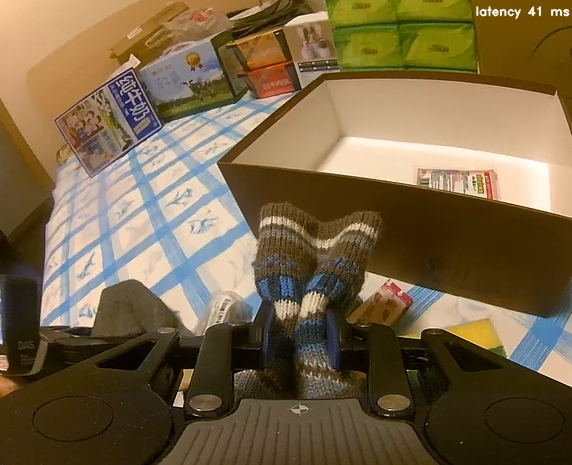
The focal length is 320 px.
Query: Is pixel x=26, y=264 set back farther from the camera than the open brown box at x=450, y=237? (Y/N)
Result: Y.
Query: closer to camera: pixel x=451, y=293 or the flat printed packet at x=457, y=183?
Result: Pixel x=451, y=293.
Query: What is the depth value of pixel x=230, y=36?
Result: 79.1 cm.
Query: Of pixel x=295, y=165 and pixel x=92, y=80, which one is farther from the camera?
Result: Pixel x=92, y=80.
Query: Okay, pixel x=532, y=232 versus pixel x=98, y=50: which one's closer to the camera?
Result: Pixel x=532, y=232.
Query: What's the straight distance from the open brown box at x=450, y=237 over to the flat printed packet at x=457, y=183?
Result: 17.9 cm.
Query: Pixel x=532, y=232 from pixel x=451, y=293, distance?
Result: 11.2 cm.
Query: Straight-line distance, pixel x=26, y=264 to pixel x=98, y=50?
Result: 184.7 cm.
